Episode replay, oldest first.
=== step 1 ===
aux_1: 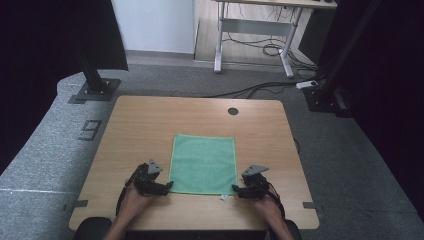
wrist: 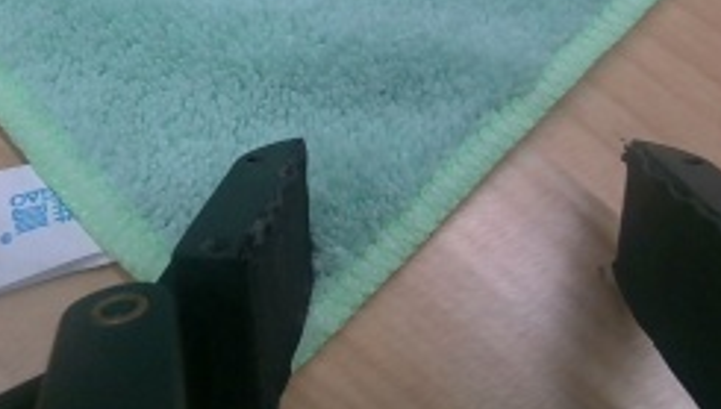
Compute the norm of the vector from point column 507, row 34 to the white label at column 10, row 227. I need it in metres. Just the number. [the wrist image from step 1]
0.098
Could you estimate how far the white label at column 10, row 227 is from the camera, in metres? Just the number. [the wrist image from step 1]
0.117
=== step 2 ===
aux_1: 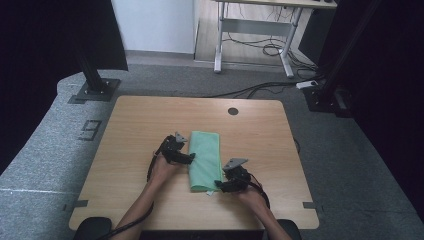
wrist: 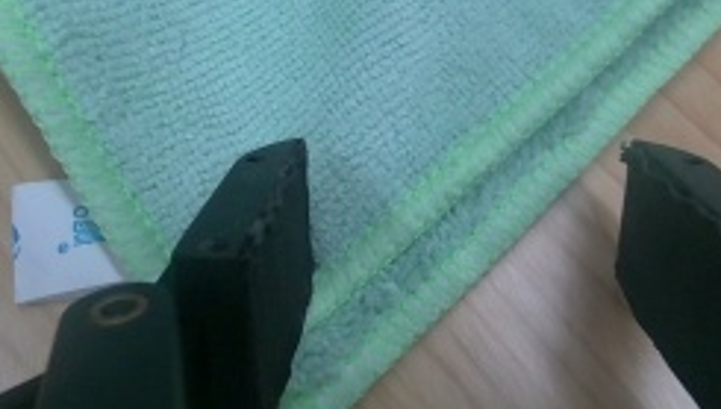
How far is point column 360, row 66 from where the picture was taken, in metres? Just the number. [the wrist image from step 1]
0.104
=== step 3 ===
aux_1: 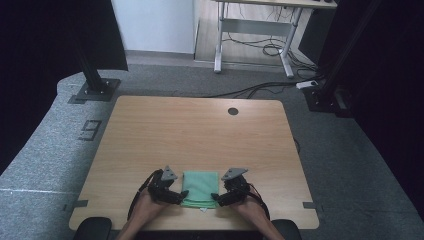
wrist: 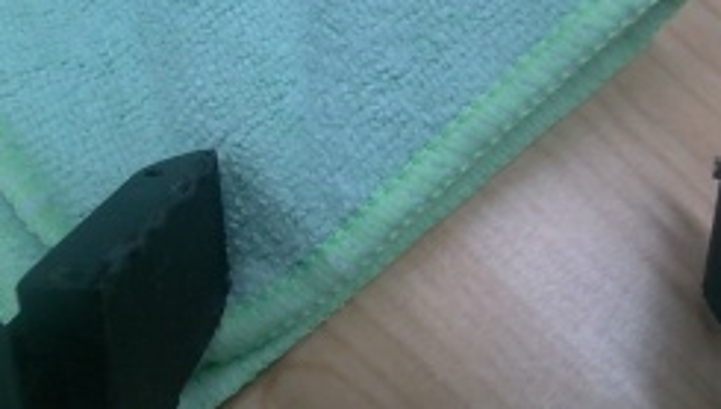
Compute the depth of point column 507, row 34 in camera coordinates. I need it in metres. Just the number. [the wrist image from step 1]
0.123
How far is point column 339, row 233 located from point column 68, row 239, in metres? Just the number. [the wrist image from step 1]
0.051
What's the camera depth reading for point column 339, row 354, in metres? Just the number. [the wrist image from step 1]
0.107
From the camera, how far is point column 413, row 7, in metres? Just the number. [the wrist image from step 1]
0.120
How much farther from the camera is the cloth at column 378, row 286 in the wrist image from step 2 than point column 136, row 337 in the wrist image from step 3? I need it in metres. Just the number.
0.024
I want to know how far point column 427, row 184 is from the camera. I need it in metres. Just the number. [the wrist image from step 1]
0.112
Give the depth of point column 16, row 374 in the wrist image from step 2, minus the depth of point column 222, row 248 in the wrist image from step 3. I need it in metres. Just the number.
0.021
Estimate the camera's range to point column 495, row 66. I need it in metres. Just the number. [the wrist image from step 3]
0.087
